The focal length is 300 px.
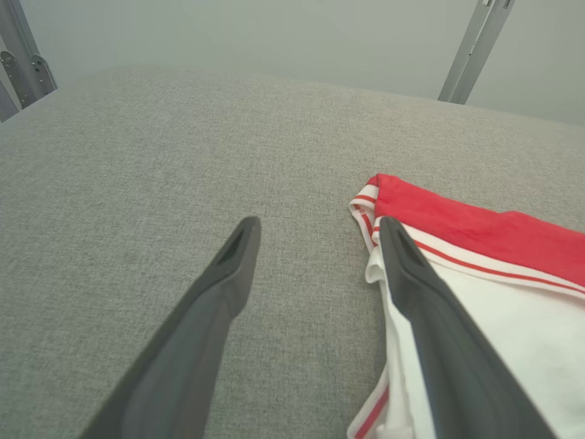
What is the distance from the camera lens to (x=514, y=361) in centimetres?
13.2

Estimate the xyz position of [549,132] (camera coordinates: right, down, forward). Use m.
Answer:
(0.341, -0.115, 0.361)

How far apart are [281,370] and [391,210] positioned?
112 millimetres

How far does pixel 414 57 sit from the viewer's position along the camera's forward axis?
65.2 cm

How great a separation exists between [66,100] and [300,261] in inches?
12.75

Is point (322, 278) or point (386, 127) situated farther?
point (386, 127)

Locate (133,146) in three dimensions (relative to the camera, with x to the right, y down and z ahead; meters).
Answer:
(-0.134, -0.062, 0.254)

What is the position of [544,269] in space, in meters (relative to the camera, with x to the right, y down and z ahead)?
(0.148, 0.030, 0.163)

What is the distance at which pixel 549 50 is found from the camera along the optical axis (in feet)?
1.998

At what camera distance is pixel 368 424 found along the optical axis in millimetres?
133

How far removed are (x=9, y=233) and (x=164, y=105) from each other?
182mm

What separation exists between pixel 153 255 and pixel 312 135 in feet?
0.577

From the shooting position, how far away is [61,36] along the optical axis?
2.207ft

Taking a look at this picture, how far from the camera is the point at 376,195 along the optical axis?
0.656ft

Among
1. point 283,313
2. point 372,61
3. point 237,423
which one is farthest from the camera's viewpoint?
point 372,61

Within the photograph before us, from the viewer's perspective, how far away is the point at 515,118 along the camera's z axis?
0.390 meters

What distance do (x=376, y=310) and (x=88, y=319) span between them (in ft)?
0.500

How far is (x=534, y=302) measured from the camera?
150 mm

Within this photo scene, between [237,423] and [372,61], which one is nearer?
[237,423]

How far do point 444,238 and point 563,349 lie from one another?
7.8 centimetres

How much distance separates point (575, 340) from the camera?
0.437 ft

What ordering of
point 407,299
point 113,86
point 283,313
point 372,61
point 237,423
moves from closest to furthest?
point 407,299
point 237,423
point 283,313
point 113,86
point 372,61

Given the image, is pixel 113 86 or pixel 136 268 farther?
pixel 113 86
